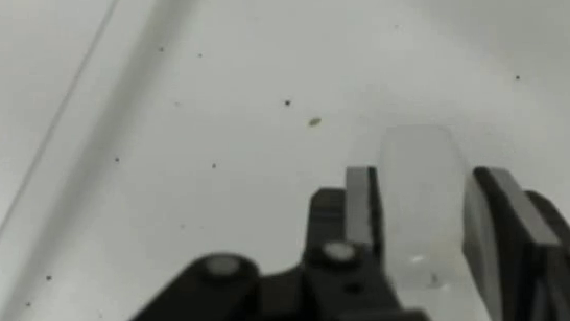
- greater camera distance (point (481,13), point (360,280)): point (481,13)
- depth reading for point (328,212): 0.152 metres
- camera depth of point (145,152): 0.266 metres
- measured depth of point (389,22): 0.267 metres
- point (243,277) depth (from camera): 0.119 metres
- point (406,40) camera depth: 0.269 metres
